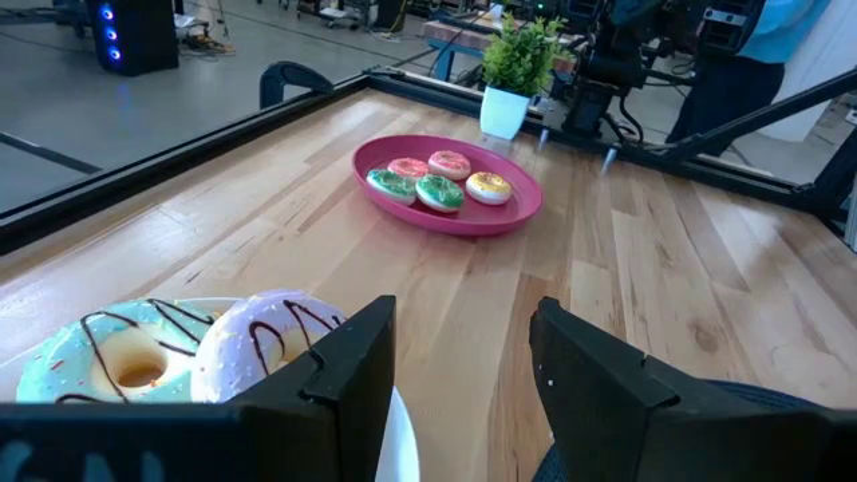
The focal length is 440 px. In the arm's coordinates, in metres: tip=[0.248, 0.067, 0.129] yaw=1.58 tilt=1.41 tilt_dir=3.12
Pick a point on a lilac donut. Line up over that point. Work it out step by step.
Lilac donut: at (275, 334)
Spot straight below the gripper: below the image
Gap right in the image: about -0.057 m
Gap up in the image: about 0.026 m
Image right, in the arm's axes = (cos(yaw), sin(yaw)) = (cos(1.58), sin(1.58)) = (-0.009, 1.000)
Image up, in the arm's axes = (-sin(yaw), cos(yaw)) = (-1.000, -0.009)
Move = gap right * image right + gap up * image up = -0.057 * (-0.009, 1.000) + 0.026 * (-1.000, -0.009) = (-0.025, -0.057) m
Goal = tip + move = (0.248, 0.067) + (-0.025, -0.057) = (0.223, 0.010) m
Distance to move = sqrt((-0.025)^2 + (-0.057)^2) = 0.062 m
Lined up before the move (within 0.02 m)? 0.062 >= 0.02, so no
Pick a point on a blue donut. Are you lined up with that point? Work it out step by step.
Blue donut: at (114, 355)
Spot straight below the gripper: below the image
Gap right in the image: about -0.120 m
Gap up in the image: about 0.034 m
Image right, in the arm's axes = (cos(yaw), sin(yaw)) = (cos(1.58), sin(1.58)) = (-0.009, 1.000)
Image up, in the arm's axes = (-sin(yaw), cos(yaw)) = (-1.000, -0.009)
Move = gap right * image right + gap up * image up = -0.120 * (-0.009, 1.000) + 0.034 * (-1.000, -0.009) = (-0.033, -0.120) m
Goal = tip + move = (0.248, 0.067) + (-0.033, -0.120) = (0.215, -0.053) m
Distance to move = sqrt((-0.033)^2 + (-0.120)^2) = 0.124 m
Lined up (within 0.02 m)? 0.124 >= 0.02, so no
